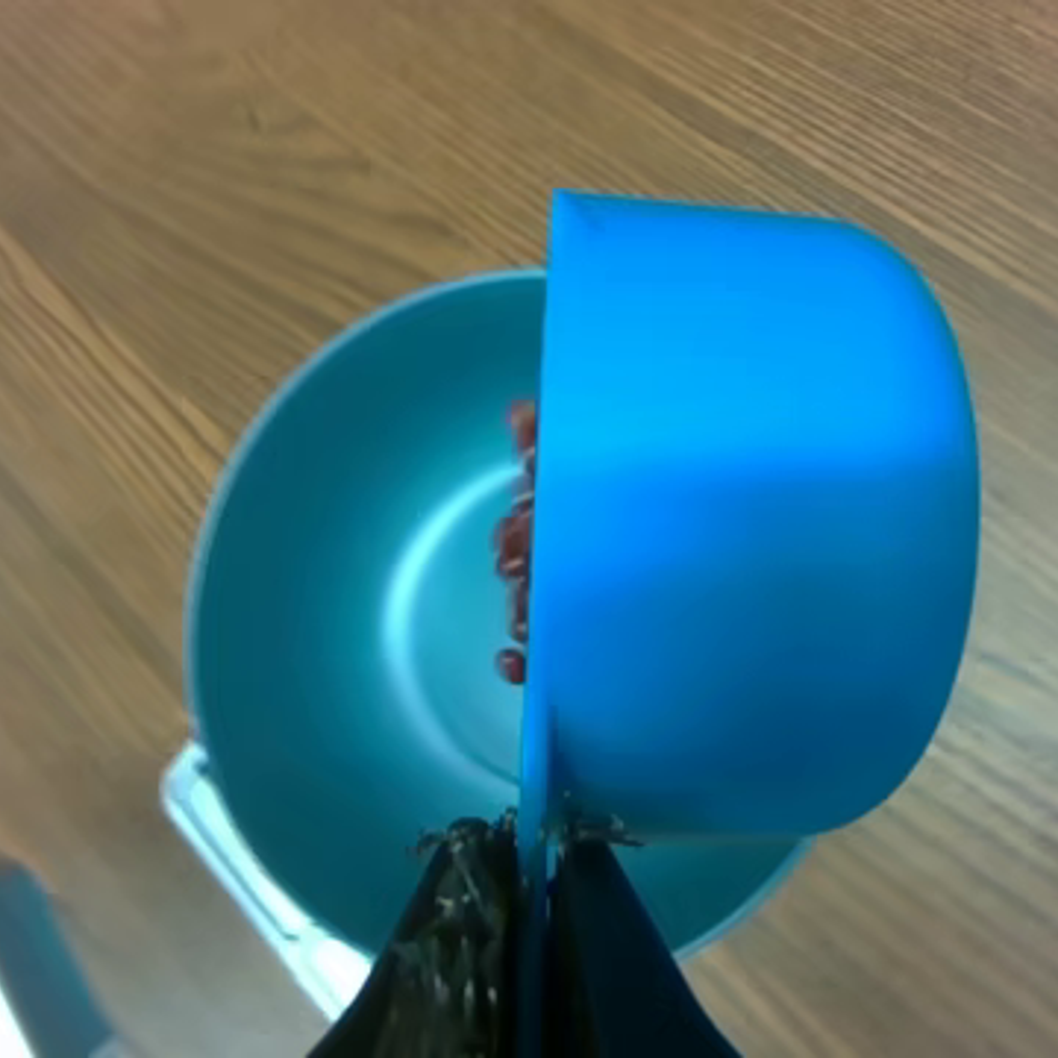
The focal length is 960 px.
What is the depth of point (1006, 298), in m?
0.30
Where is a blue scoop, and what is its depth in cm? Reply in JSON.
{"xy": [756, 427], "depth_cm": 9.6}
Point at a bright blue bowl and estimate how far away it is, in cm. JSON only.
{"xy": [345, 601], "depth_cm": 28.6}
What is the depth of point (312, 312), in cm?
37.1
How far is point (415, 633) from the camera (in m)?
0.30
